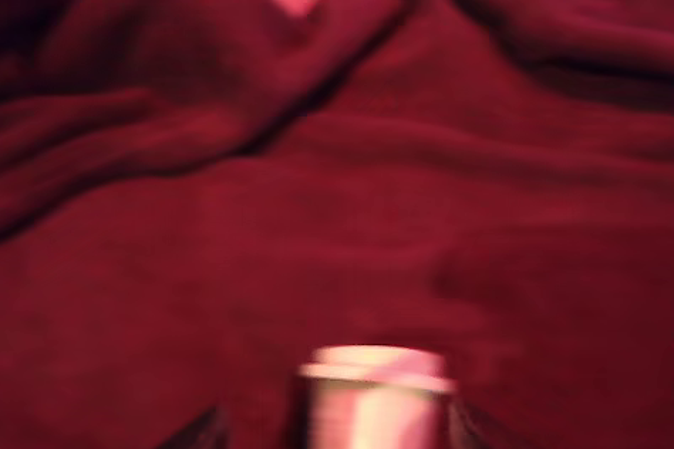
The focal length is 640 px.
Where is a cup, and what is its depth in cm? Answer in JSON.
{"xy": [374, 395], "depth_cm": 15.4}
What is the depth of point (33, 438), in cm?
17.9
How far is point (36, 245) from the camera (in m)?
0.22
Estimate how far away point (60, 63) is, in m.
0.24
